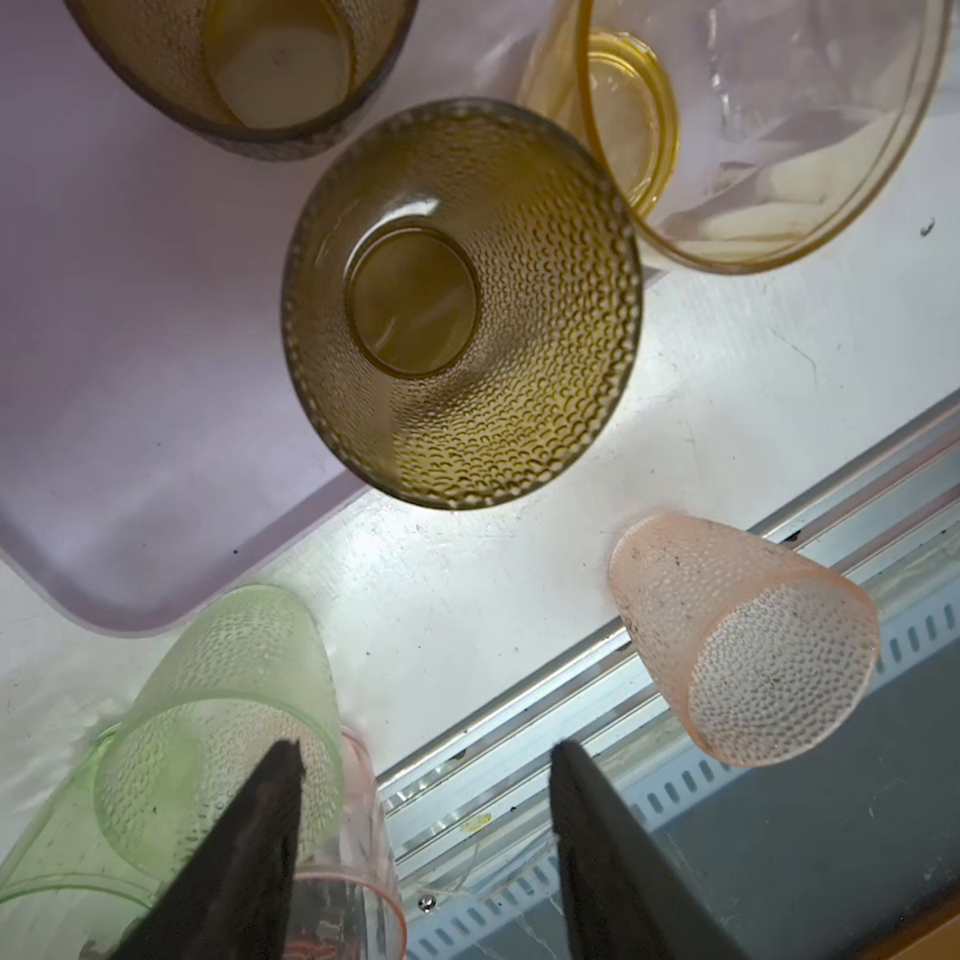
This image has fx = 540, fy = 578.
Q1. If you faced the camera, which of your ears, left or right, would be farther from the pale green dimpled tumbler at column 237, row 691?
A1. left

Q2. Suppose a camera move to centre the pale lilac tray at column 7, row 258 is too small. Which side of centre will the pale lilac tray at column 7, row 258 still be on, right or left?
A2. left

